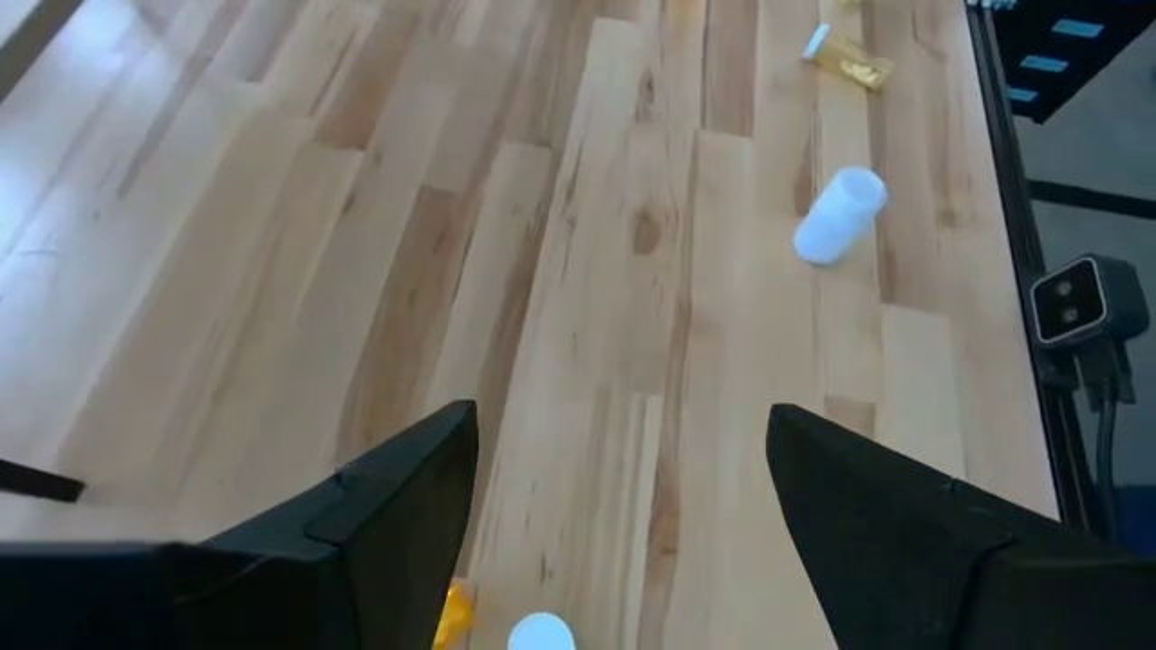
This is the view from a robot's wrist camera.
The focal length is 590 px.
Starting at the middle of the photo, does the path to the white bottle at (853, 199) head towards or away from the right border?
towards
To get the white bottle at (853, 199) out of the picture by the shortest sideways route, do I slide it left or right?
right
